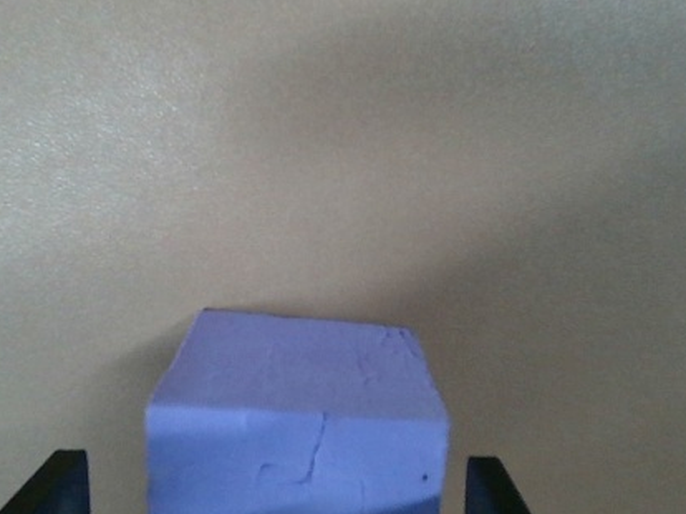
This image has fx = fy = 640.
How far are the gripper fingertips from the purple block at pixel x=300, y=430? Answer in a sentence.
The straight-line distance between the gripper tips and the purple block at pixel x=300, y=430 is 4.2 cm.
